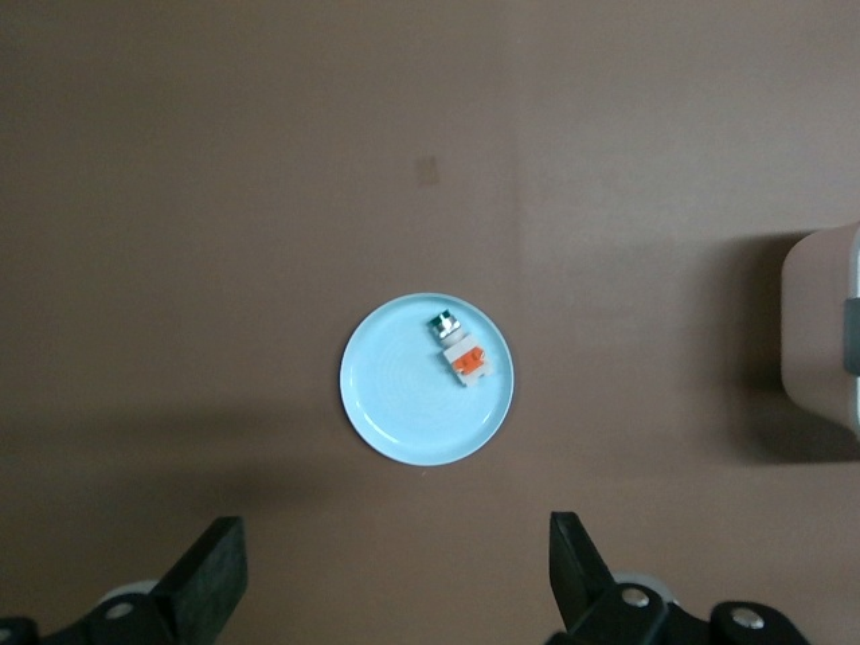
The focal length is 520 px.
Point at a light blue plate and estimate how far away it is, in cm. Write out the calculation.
Position in the image: (407, 403)
Endpoints: (342, 370), (513, 389)
Span in pixels = sqrt((513 - 342)^2 + (389 - 370)^2) = 172 px
Actual span ≈ 18.4 cm
Depth = focal length * actual span / span in pixels = 520 * 18.4 / 172 = 55.6 cm
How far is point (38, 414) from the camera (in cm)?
56.7
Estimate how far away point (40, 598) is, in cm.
58.1
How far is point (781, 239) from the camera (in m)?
0.562
